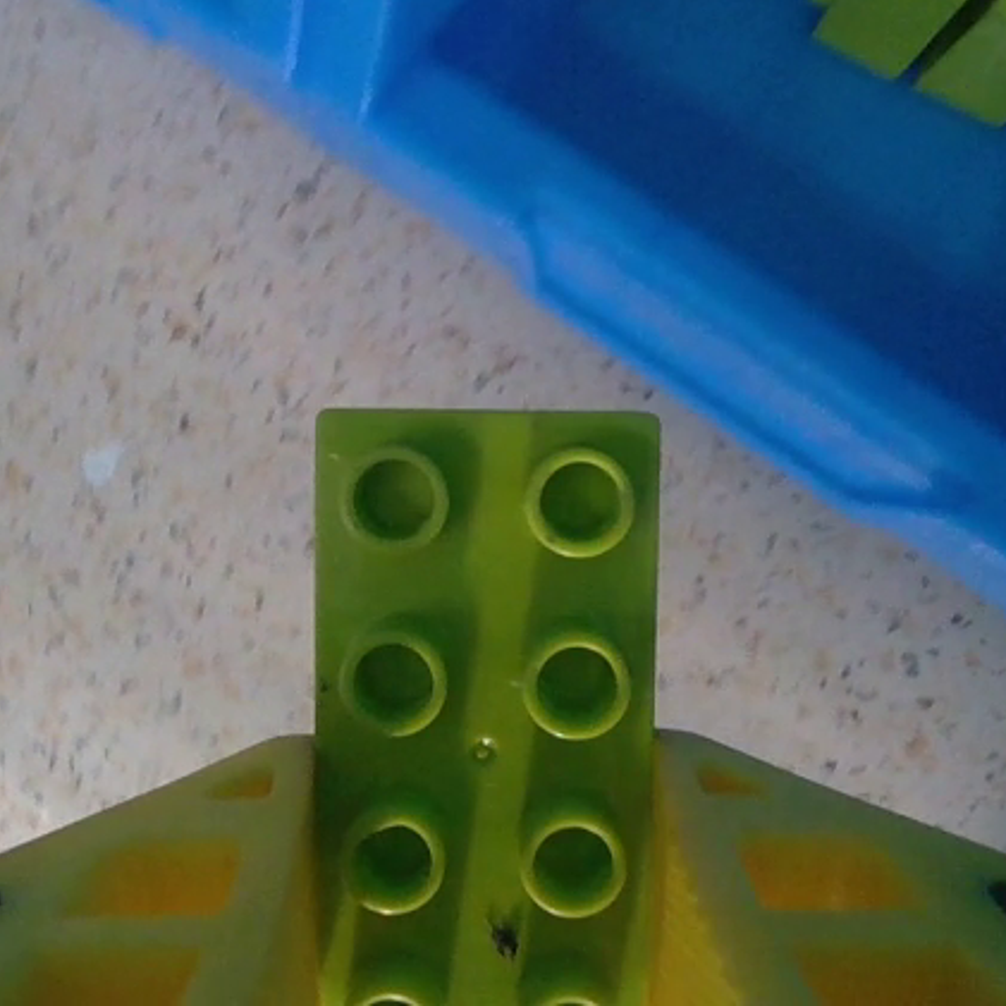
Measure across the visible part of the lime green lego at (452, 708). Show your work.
Physical size ≈ 3.0 cm
Endpoints: (316, 708), (651, 708)
Size in pixels = 651 - 316 = 335 px
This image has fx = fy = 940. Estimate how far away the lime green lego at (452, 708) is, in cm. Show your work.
Distance = focal length · physical size / size in pixels = 940 · 3.0 / 335 = 8.4 cm
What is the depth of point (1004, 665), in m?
0.181
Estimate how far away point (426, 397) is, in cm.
19.0
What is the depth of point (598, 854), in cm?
8.4
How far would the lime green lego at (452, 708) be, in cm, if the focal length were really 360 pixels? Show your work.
Distance = focal length · physical size / size in pixels = 360 · 3.0 / 335 = 3.2 cm
